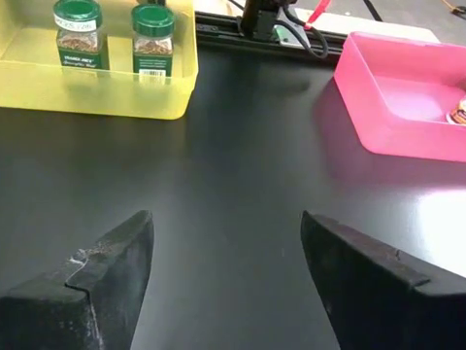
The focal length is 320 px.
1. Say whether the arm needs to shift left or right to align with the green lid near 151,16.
left
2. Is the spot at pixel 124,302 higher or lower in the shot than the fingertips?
lower
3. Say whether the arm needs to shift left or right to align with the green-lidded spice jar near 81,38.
left
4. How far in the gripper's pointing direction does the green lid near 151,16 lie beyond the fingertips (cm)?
25.4 cm
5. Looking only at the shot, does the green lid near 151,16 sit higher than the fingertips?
yes
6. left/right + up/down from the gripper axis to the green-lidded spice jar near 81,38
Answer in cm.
left by 13.1 cm; up by 7.1 cm
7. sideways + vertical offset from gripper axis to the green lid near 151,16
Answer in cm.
left by 6.4 cm; up by 9.2 cm
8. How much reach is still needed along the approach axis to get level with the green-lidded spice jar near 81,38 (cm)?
23.4 cm
